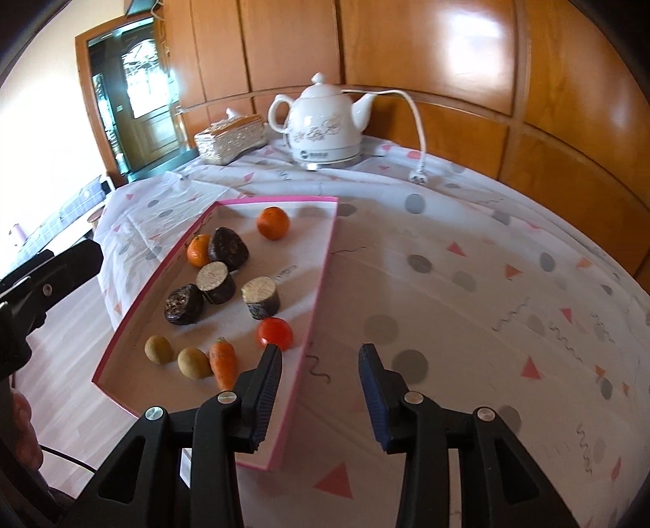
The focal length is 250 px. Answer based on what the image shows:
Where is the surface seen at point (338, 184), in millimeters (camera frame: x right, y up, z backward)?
(30, 154, -366)

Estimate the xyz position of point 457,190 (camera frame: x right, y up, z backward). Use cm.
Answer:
(24.5, 16.4, -37.3)

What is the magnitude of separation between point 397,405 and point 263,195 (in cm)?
39.6

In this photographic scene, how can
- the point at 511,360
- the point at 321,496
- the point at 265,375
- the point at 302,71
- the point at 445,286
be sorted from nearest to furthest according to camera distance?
1. the point at 265,375
2. the point at 321,496
3. the point at 511,360
4. the point at 445,286
5. the point at 302,71

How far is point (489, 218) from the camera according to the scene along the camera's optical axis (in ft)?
0.95

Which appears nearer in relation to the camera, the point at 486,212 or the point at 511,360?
the point at 511,360

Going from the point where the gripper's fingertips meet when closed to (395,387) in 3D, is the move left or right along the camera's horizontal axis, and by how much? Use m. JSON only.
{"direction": "right", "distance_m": 0.027}

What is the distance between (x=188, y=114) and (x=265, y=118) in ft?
2.33

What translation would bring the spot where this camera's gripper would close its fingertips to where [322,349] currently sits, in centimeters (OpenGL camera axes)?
(0.2, -1.8, -7.1)

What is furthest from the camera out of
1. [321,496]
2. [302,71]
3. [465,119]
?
[302,71]

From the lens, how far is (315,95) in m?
0.38

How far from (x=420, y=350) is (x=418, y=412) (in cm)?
13.7

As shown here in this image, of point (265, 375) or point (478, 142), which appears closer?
point (265, 375)

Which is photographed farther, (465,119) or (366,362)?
(465,119)

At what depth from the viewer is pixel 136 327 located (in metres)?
0.21

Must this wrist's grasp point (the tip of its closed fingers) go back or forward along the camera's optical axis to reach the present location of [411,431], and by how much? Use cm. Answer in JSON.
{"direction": "back", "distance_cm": 6.5}

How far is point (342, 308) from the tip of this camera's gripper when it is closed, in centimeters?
10.1

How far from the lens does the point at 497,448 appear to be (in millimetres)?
49

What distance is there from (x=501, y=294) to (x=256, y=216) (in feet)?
1.10

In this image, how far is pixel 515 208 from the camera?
0.32 meters

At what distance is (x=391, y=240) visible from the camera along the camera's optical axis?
0.29 meters

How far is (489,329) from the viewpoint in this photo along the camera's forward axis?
20.0cm

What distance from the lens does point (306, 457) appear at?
14.2cm

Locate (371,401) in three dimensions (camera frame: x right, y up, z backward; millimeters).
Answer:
(20, -45, -86)

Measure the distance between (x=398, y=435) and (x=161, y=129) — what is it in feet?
15.31

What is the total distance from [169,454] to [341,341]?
0.539 ft

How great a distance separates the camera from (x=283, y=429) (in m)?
0.14
